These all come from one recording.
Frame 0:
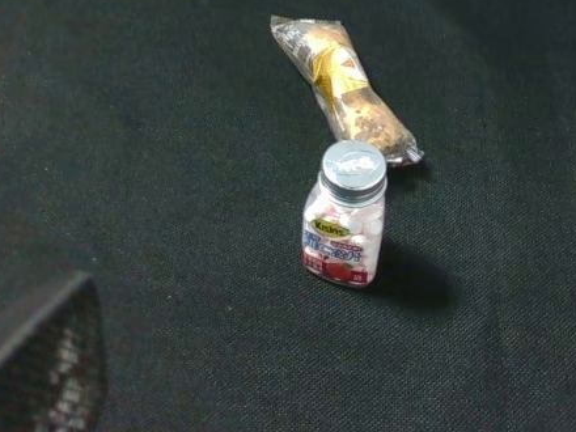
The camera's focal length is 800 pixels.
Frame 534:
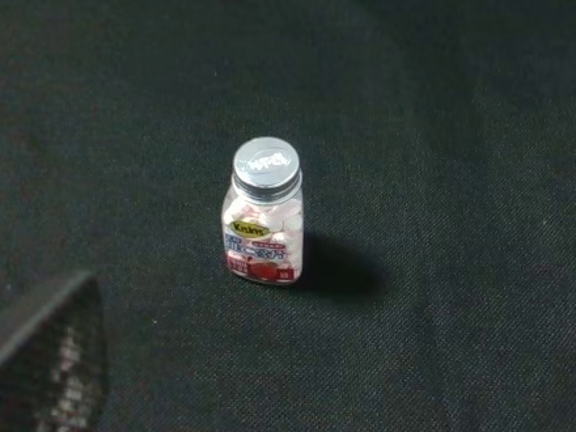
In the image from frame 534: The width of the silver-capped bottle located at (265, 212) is 3.9 cm.
